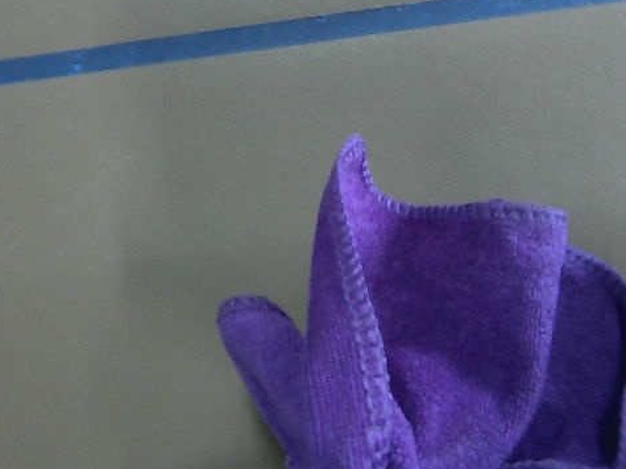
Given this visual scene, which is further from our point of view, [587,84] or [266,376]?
[587,84]

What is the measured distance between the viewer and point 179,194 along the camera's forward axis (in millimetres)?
234

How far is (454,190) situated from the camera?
227 millimetres

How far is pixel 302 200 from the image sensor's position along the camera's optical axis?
231 millimetres

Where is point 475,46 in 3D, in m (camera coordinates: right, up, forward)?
(0.062, 0.071, 0.228)

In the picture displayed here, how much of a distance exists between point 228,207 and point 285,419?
0.269 feet

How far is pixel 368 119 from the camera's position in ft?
0.755

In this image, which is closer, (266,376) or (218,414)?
(266,376)

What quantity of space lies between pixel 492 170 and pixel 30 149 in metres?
0.178

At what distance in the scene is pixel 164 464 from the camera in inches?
9.15

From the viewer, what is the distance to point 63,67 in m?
0.238

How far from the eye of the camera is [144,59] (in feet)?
0.775

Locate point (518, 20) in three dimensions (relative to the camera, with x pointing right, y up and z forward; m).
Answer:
(0.078, 0.081, 0.227)

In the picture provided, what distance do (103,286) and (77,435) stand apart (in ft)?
0.186

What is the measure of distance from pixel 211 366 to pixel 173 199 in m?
0.065

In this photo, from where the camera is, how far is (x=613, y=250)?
0.223m

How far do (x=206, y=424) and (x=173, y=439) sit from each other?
0.045 feet

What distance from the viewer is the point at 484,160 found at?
8.94 inches

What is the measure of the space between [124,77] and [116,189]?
0.044 m

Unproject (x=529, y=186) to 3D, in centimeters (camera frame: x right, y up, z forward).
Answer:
(8.1, 1.8, 22.6)

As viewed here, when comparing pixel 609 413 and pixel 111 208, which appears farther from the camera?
pixel 111 208
